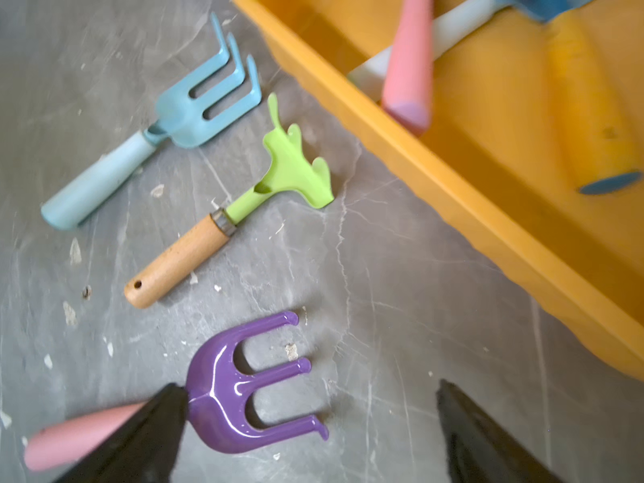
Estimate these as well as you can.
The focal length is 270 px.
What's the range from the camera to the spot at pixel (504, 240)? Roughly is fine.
11 cm
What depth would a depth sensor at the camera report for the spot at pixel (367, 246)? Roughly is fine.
19 cm
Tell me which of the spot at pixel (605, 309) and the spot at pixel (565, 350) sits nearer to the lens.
the spot at pixel (605, 309)
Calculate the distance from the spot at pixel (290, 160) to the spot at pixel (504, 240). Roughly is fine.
14 cm
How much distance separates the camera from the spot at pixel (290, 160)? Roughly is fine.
19 cm
